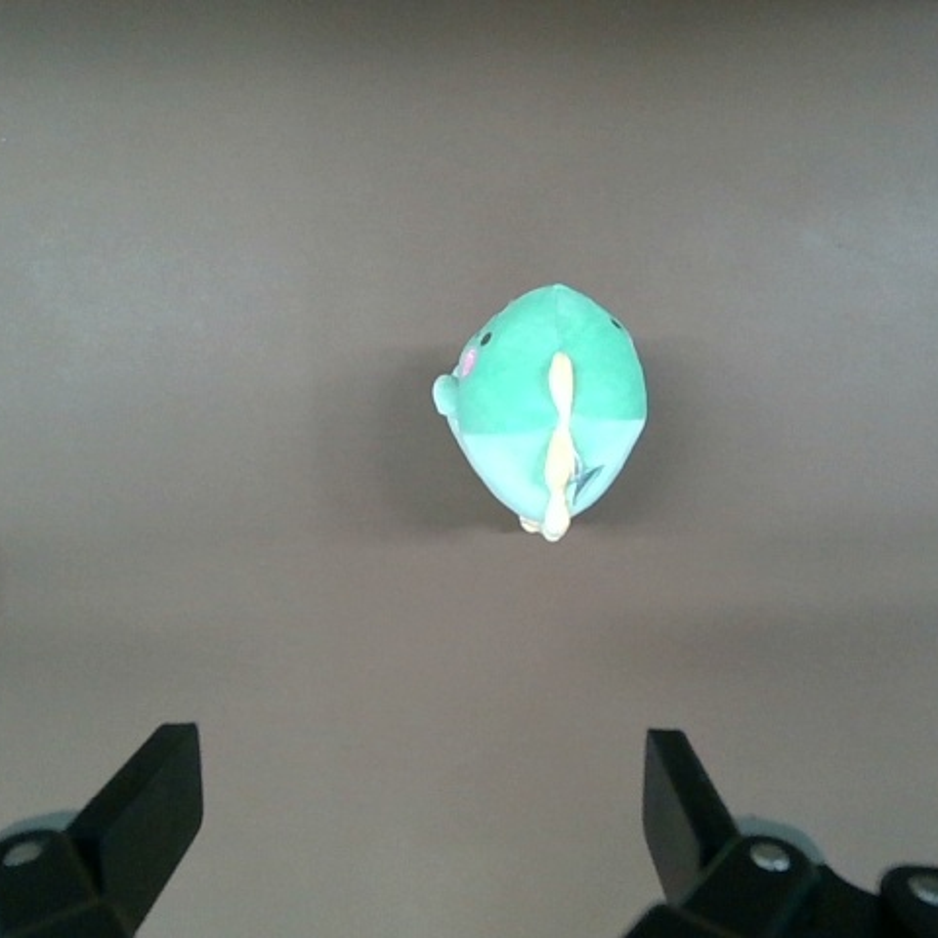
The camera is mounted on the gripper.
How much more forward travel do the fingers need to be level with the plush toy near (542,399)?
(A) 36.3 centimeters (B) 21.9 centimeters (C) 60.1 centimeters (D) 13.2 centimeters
B
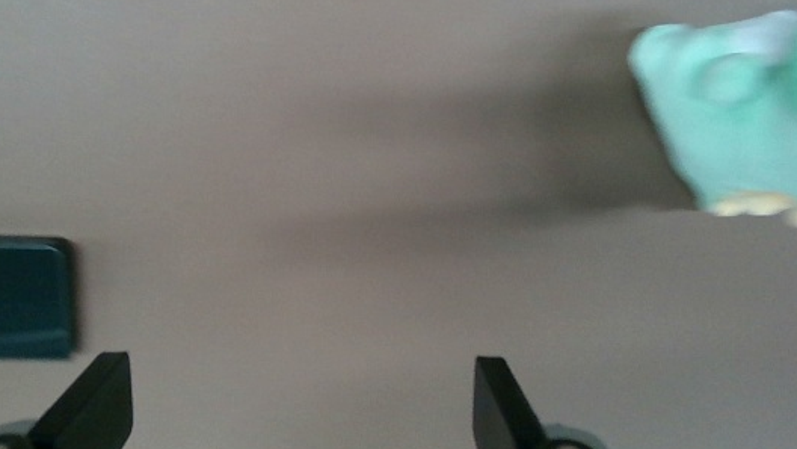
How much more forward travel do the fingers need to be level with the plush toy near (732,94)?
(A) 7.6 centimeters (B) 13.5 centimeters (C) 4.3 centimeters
B
